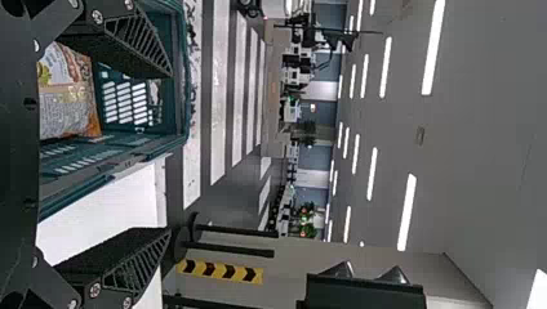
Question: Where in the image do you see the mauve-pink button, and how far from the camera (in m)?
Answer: no mauve-pink button in this image

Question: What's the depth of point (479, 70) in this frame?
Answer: about 2.70 meters

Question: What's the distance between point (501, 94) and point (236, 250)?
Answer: about 2.65 meters

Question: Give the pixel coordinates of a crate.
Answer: (183, 95)

